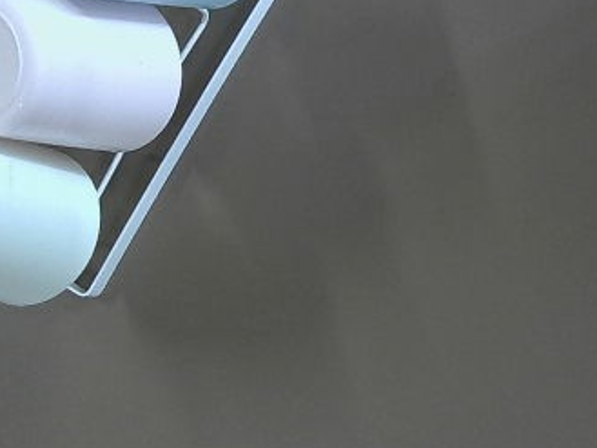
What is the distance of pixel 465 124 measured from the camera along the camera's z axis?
1.472 ft

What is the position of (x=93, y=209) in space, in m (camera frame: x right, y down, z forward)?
(-0.095, -0.007, 0.395)

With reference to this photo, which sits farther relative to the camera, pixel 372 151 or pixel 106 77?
pixel 372 151

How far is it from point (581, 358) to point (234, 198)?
0.202 m

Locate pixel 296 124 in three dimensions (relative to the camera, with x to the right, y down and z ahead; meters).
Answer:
(-0.001, -0.056, 0.471)

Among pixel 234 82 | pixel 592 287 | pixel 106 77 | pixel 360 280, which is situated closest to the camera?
pixel 106 77

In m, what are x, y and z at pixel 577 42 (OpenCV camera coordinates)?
(0.147, -0.095, 0.439)

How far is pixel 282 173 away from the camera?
18.50 inches

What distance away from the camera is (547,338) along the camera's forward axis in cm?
42.7

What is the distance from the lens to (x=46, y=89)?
336mm

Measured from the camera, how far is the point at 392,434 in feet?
1.443

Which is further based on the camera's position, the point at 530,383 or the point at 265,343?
the point at 265,343

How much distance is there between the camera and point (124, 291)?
48.5 centimetres

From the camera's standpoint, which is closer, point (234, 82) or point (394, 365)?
point (394, 365)

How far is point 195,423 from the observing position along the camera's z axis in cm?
46.6

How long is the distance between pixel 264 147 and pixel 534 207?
151mm

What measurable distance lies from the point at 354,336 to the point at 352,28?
0.171 m

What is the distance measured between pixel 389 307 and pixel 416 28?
154 mm

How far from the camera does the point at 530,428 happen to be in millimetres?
424

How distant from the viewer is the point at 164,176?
48.2 centimetres

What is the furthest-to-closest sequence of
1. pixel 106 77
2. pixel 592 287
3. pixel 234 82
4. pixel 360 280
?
pixel 234 82 → pixel 360 280 → pixel 592 287 → pixel 106 77

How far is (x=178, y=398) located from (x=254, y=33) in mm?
210

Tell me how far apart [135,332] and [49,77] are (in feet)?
0.617
